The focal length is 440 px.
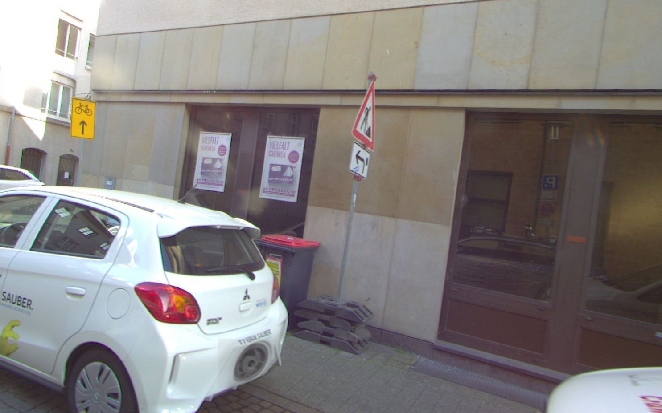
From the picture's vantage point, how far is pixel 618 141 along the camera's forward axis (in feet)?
14.7

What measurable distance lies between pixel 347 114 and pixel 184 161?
291cm

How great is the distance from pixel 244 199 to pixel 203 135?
1.27 metres

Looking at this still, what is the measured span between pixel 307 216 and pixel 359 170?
1.19m

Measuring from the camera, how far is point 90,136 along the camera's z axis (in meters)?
7.34

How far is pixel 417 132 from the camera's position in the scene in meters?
5.24

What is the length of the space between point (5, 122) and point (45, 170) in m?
2.55

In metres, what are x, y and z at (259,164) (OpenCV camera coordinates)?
(-1.03, -0.58, 6.29)

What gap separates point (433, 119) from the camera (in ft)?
16.8

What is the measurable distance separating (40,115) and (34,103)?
57 cm

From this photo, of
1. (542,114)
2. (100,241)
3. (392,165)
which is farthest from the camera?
(392,165)

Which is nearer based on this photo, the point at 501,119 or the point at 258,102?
the point at 501,119

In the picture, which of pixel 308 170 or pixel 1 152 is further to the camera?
pixel 1 152

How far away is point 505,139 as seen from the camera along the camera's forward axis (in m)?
4.96

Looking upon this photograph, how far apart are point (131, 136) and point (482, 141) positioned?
5.57 metres

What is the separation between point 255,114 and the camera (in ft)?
20.9

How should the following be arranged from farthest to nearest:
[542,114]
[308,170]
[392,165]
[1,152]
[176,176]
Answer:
[1,152]
[176,176]
[308,170]
[392,165]
[542,114]

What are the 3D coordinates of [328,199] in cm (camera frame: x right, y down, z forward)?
(-3, -8, 564)

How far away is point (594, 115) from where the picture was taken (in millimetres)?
4570

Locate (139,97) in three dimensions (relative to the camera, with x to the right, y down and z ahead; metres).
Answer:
(-3.21, -1.76, 7.20)

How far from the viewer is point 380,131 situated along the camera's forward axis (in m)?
5.41

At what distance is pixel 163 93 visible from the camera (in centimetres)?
689

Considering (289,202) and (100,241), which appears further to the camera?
(289,202)
